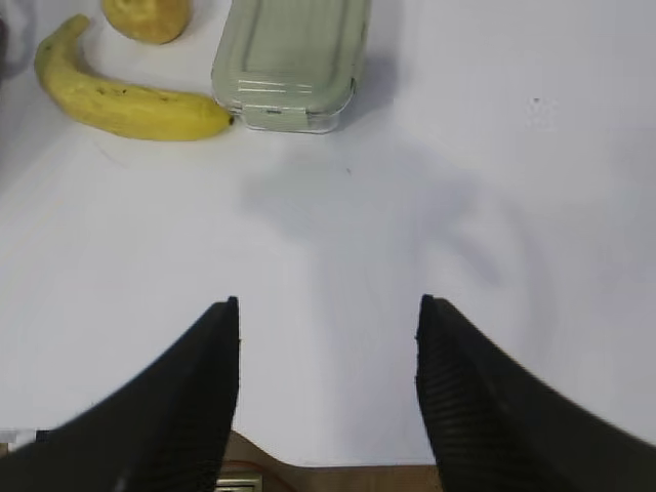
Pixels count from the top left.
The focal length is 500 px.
State the distance between the gripper fingertips and the lunch box seen at x=293, y=57. Answer in a sentence. Distance from the claw tips to the lunch box seen at x=293, y=57 is estimated at 27.3 cm.
